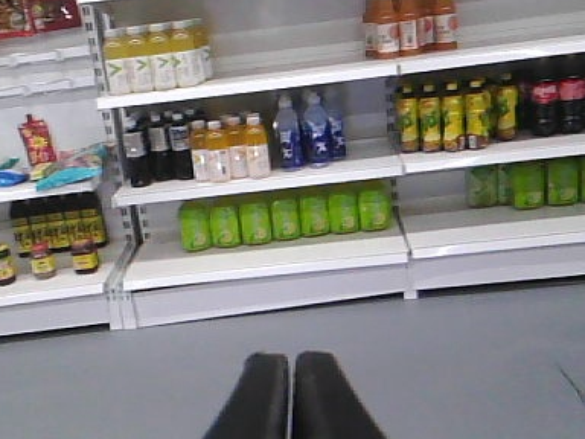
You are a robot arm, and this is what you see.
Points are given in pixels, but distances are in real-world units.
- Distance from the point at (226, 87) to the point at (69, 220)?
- 73.2cm
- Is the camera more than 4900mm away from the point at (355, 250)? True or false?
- false
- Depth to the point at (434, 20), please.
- 227.2cm
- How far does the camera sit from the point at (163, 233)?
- 266.6cm
